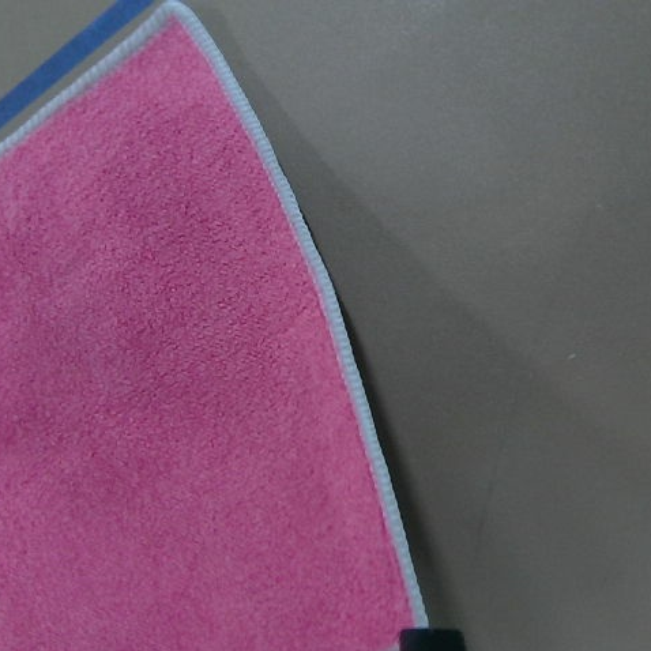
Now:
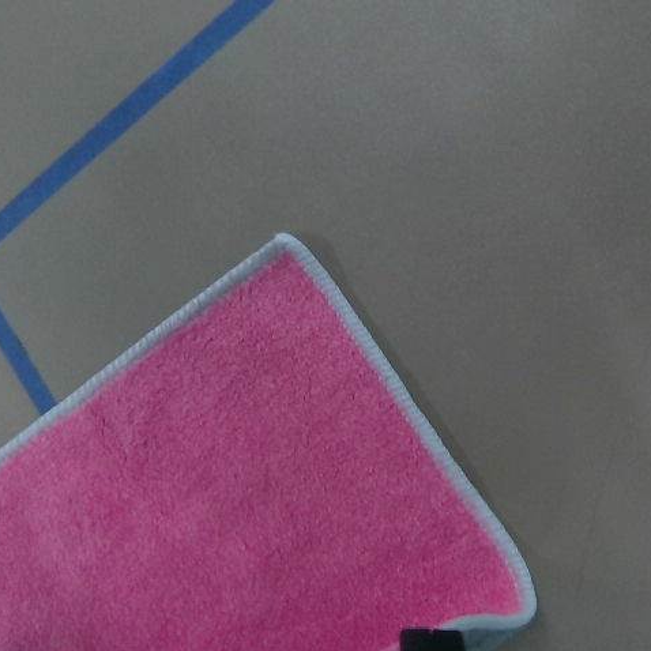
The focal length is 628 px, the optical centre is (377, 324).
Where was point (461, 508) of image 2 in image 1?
[362, 466]
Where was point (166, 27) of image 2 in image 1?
out of view
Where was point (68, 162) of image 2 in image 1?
out of view
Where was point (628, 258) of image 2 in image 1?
[532, 215]
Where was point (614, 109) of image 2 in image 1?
[522, 69]
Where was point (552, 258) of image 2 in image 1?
[459, 214]
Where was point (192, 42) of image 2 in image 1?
out of view
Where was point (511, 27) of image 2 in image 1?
out of view
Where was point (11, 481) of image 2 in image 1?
out of view
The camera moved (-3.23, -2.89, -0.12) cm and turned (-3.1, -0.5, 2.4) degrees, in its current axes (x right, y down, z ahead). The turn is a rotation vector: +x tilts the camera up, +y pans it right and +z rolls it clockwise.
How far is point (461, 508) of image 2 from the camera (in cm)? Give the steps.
Match in image 1: (362, 466)
Lens distortion: small
Without the rotation = (362, 466) rotated by (3.1, 0.5, -2.4) degrees = (373, 431)
Parallax in x = 373 - 461 = -88 px
Pixels from centre = 373 - 377 = -4 px
Depth = (focal length × move right - pixels from centre × move ahead) / parallax = (628 × (-3.23) - (-4) × (-0.12)) / (-88) = (-2028.44 - 0.48) / (-88) = -2028.92 / (-88) = 23.1 cm
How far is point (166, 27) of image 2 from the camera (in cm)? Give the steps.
Match in image 1: out of view, so can't triangulate
Depth ≈ 24.4 cm
